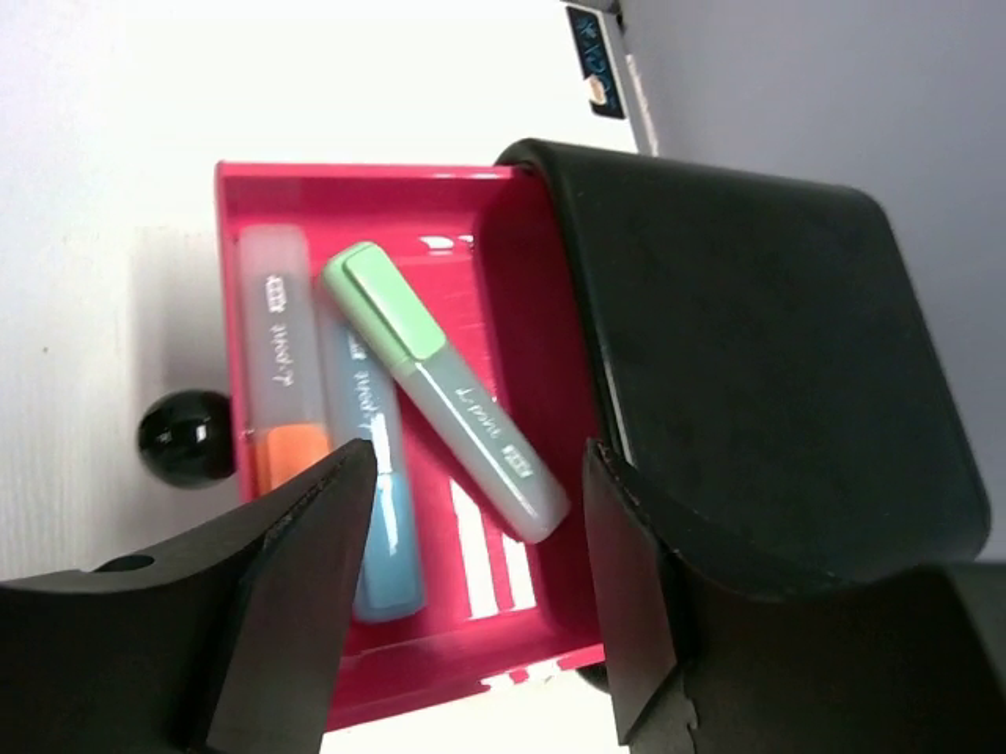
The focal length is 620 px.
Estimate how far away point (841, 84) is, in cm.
39.7
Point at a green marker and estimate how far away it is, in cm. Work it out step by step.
Pixel: (448, 393)
Opposite edges: (341, 254), (551, 532)
Size in the image = √((551 − 341)² + (532 − 254)²) = 348 px
Real size ≈ 11.3 cm
Distance from the camera = focal length × real size ÷ size in the image = 620 × 11.3 ÷ 348 = 20.1 cm
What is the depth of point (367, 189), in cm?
21.3
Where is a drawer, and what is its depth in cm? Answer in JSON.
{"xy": [519, 297], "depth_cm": 22.9}
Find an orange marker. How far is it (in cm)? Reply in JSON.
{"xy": [282, 362], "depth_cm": 18.1}
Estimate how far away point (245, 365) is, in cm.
17.8
